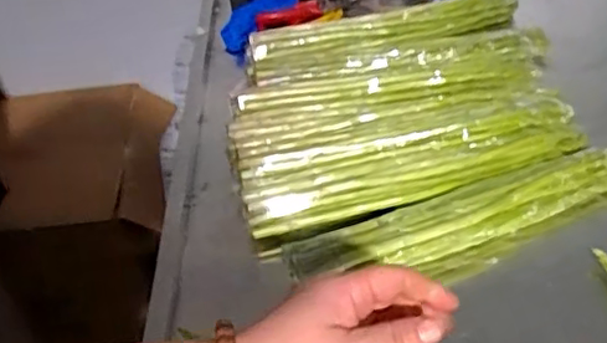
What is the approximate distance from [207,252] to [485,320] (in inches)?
20.76

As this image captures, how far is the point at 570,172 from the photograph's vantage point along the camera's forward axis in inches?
27.67

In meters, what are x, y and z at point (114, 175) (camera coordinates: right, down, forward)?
(-0.345, 0.008, 1.299)

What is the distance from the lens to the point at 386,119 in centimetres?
78.9

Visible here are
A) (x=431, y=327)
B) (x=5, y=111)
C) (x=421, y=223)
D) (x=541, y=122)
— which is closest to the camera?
(x=431, y=327)

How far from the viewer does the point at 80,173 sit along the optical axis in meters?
1.297

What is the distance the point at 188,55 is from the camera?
1.031 metres

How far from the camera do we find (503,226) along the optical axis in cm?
69.6

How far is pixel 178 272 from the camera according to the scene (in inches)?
29.81

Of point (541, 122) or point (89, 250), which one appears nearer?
point (541, 122)

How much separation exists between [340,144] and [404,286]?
1.220 feet

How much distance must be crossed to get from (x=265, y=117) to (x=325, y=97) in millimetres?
79

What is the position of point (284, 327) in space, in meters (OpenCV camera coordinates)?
(-0.010, 0.082, 0.373)

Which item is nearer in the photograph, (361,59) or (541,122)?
(541,122)

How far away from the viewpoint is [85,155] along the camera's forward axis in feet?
4.263

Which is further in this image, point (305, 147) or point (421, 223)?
point (305, 147)

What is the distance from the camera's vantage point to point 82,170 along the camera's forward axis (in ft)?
4.259

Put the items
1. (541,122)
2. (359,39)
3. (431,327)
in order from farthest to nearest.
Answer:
(359,39), (541,122), (431,327)

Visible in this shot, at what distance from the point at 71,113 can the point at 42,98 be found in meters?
0.084

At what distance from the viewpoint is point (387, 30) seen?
36.68 inches

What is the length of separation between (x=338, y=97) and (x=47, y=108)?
71.8cm

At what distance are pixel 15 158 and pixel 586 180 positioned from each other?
3.299ft

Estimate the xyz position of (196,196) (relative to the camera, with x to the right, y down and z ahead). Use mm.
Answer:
(-118, 28, 785)
